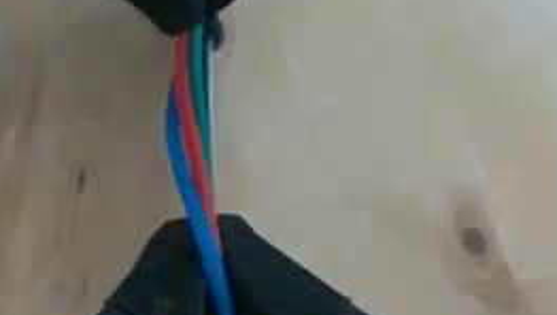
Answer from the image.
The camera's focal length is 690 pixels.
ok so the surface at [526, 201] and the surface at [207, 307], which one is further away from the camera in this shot Probably the surface at [526, 201].
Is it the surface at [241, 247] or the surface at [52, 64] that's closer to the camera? the surface at [241, 247]
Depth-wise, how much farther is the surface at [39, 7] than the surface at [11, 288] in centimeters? About 4.5 centimetres.
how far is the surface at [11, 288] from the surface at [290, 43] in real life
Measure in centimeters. I'd say 8.2 centimetres.
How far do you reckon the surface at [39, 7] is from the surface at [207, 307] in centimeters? approx 10.5 centimetres
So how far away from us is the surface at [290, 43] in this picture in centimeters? Around 15.8 centimetres.
